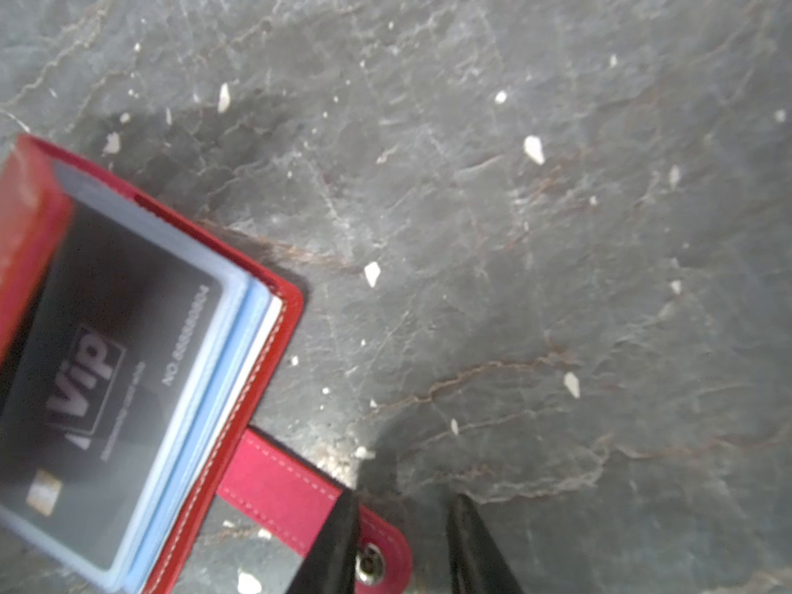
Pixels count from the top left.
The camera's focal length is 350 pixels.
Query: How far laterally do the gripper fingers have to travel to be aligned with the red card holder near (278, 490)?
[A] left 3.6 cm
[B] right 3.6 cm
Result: [A]
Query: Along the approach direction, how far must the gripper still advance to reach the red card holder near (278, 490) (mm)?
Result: 8 mm
